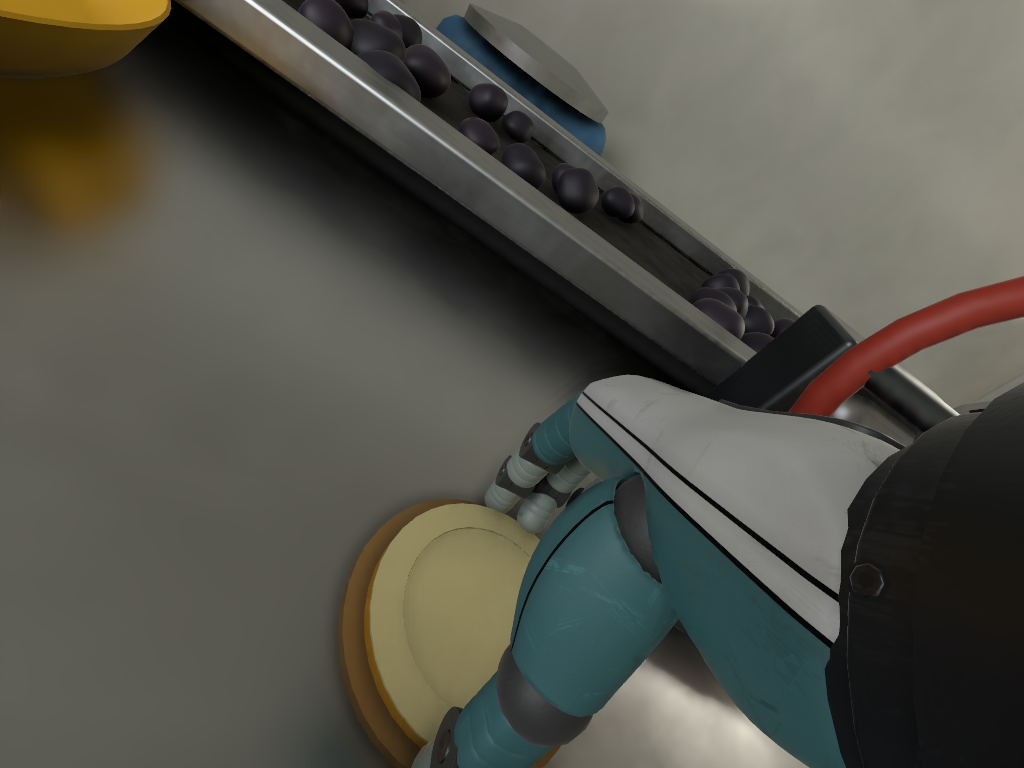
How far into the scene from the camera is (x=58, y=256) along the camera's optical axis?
0.18 metres

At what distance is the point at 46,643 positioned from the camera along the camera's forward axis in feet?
0.37

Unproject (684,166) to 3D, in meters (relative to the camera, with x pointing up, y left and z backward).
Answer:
(0.989, -0.785, -2.060)

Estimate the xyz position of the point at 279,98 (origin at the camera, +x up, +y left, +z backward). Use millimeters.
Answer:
(233, 190, -370)

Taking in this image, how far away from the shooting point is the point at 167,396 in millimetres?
169

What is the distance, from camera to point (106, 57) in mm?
233

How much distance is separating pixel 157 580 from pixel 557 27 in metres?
2.35

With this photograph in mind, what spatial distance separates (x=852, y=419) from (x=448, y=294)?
0.886 feet

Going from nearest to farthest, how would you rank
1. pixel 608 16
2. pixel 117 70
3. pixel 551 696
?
pixel 551 696 → pixel 117 70 → pixel 608 16

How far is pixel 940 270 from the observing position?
6.815 ft

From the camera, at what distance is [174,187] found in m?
0.25

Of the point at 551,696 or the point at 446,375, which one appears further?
the point at 446,375

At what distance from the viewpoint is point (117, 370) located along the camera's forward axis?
16.5cm

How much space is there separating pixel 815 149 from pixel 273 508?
8.109 feet

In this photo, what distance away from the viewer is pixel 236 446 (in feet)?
0.56

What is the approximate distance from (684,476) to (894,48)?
2521mm

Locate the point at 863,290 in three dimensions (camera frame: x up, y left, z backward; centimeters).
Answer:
(45.2, -169.8, -218.8)

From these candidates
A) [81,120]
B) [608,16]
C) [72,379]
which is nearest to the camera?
[72,379]

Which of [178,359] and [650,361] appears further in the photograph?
[650,361]

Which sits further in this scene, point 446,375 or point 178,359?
point 446,375

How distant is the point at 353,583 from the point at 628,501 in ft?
0.37

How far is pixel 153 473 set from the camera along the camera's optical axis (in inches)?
5.89

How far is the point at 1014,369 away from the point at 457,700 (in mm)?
3274
